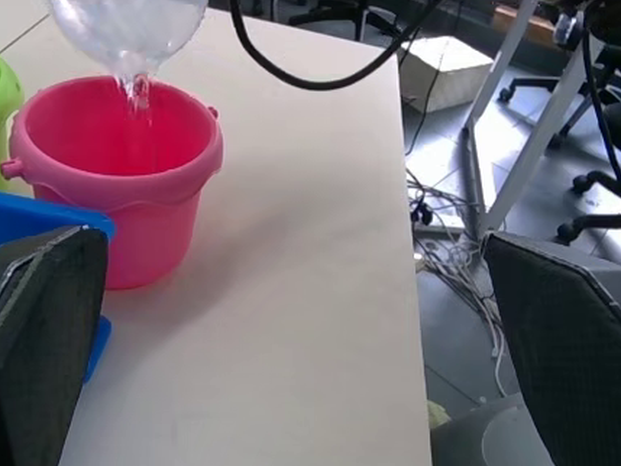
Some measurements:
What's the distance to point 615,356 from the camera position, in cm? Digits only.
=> 6.7
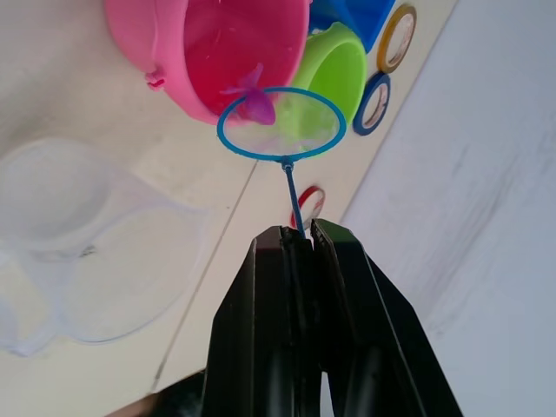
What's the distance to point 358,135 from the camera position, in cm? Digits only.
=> 62.3
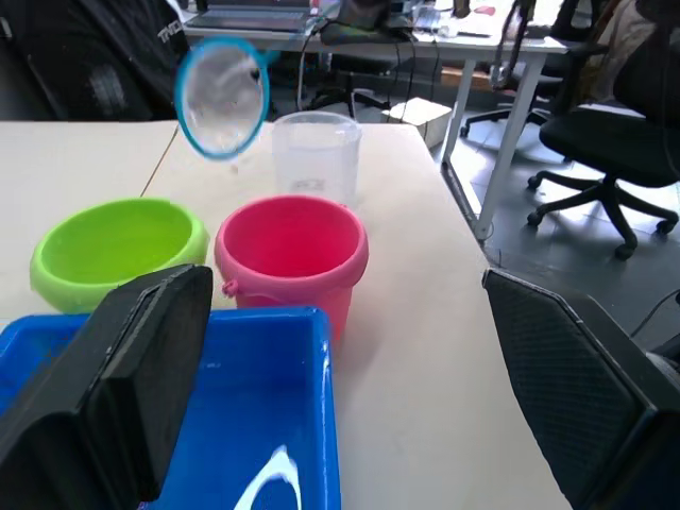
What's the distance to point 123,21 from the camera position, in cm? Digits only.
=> 88.4
